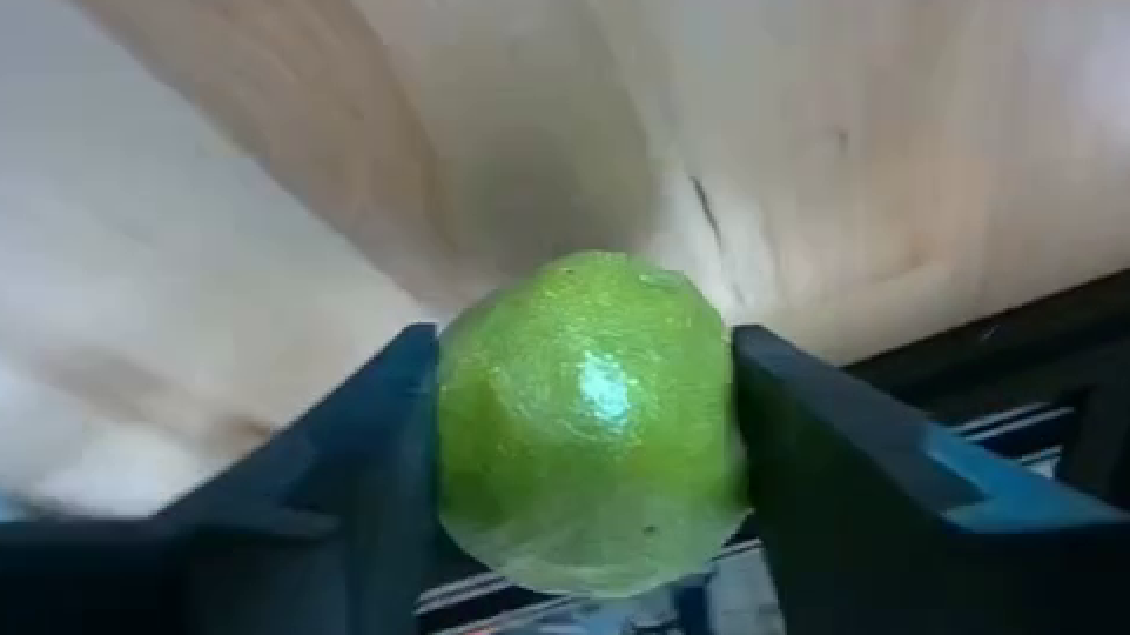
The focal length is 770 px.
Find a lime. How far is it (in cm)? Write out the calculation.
Pixel: (590, 417)
Edges: (585, 252), (597, 595)
Size in the image = √((597 − 585)² + (595 − 252)²) = 343 px
Real size ≈ 4.3 cm
Depth = focal length × real size / size in the image = 770 × 4.3 / 343 = 9.7 cm
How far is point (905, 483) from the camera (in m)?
0.07
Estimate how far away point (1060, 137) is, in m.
0.12
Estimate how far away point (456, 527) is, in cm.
9.8
